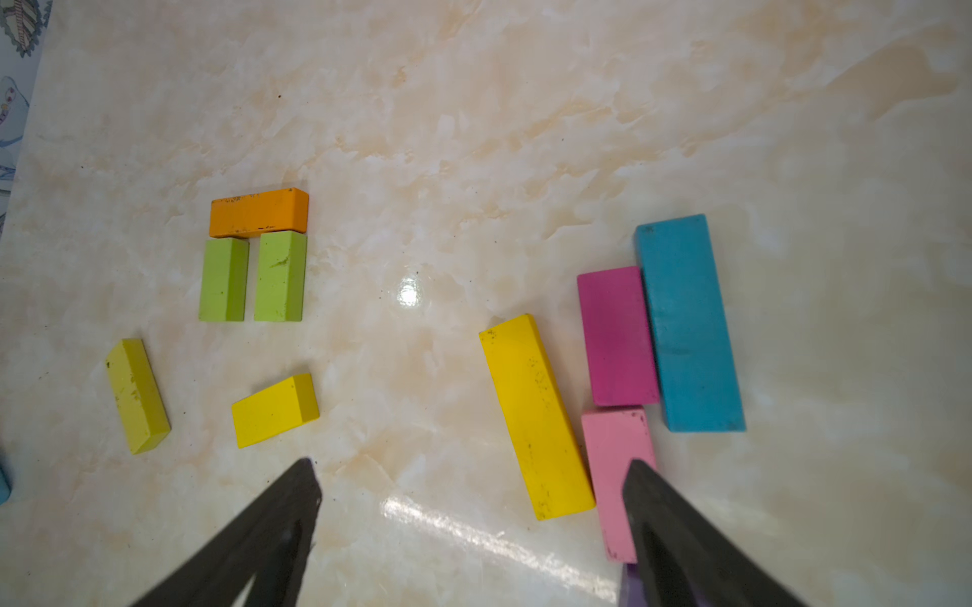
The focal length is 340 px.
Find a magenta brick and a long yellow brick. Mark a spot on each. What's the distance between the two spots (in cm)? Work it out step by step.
Magenta brick: at (615, 336), depth: about 16.3 cm
Long yellow brick: at (535, 416), depth: about 17.2 cm
Difference across the image: about 5.4 cm
Depth difference = 17.2 - 16.3 = 0.9 cm
Distance = sqrt(difference across the image^2 + depth difference^2) = sqrt(5.4^2 + 0.9^2) = 5.5 cm
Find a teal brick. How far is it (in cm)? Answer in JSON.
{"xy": [688, 326], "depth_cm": 15.4}
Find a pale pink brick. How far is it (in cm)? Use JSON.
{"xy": [615, 462], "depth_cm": 15.7}
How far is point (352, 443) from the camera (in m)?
0.223
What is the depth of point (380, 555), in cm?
20.7
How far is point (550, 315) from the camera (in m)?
0.191
